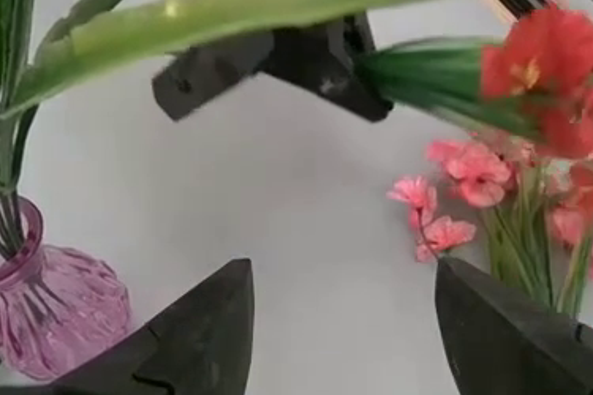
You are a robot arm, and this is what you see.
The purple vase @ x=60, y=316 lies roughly 15.3 centimeters from the fingertips.
